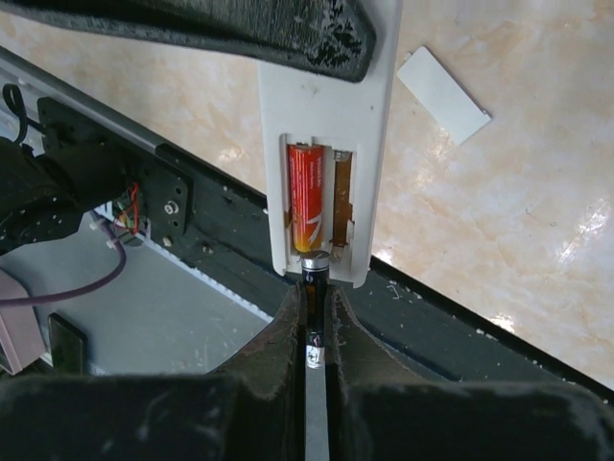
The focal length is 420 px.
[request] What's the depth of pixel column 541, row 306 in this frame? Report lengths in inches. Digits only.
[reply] 11.3
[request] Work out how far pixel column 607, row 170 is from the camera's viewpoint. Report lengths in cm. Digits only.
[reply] 22.8
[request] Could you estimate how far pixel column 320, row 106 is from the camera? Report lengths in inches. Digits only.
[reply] 4.3
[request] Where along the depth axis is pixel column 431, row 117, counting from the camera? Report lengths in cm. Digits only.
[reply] 26.4
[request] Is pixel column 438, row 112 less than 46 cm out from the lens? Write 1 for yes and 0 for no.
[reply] 1
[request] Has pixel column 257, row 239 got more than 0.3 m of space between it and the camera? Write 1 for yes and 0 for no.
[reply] 1
